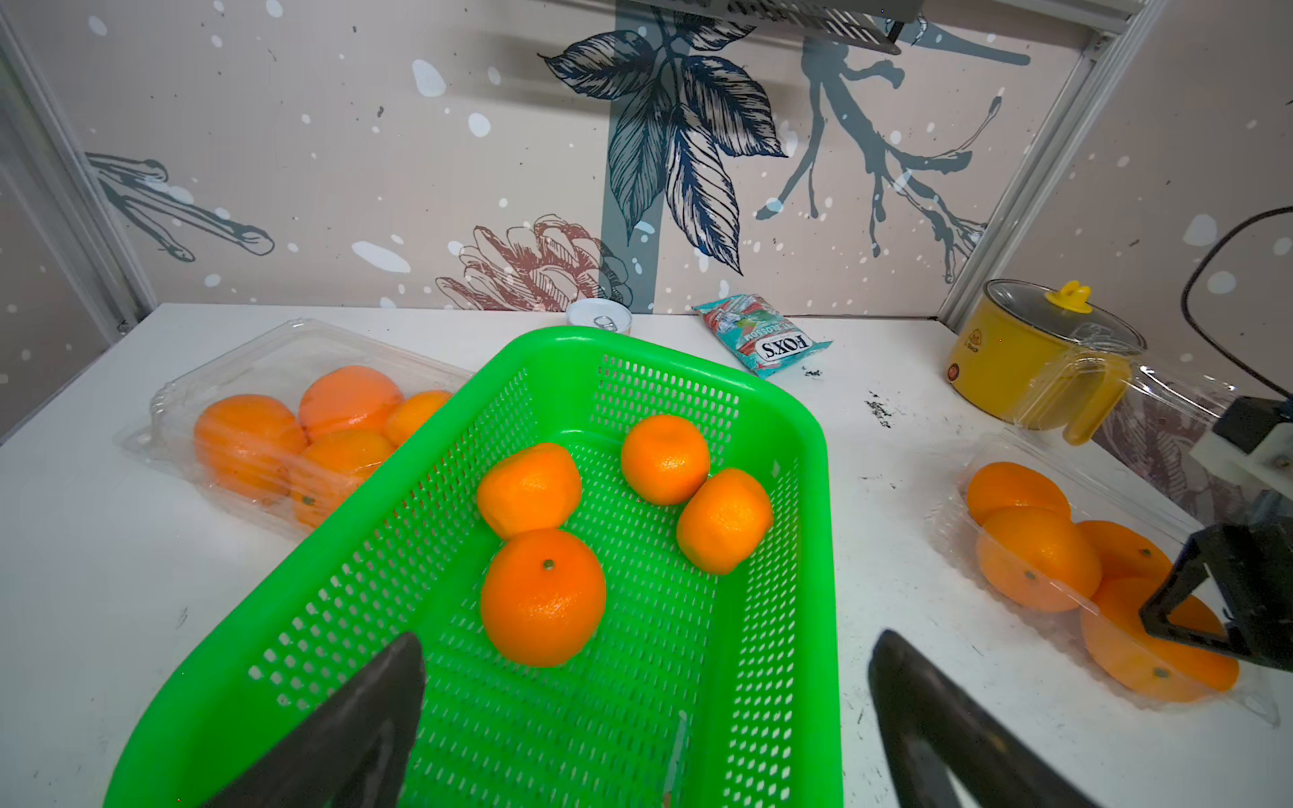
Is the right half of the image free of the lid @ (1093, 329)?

no

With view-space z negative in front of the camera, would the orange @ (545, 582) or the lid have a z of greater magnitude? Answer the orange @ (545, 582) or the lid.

the lid

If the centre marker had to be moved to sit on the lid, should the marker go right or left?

right

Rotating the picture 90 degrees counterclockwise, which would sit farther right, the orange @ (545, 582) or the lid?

the orange

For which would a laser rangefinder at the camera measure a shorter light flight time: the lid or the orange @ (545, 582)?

the orange

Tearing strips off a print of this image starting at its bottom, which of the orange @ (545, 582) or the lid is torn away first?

the orange

